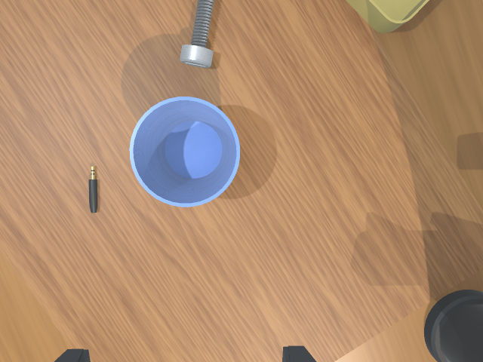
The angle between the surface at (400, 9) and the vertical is 90 degrees.
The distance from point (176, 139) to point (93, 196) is 10.0cm.
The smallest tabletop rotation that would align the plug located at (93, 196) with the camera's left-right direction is 90 degrees.
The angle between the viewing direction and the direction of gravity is 5 degrees.
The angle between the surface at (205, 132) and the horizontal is 0 degrees.
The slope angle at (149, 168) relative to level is 81 degrees.
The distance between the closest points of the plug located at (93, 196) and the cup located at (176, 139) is 6.8cm.
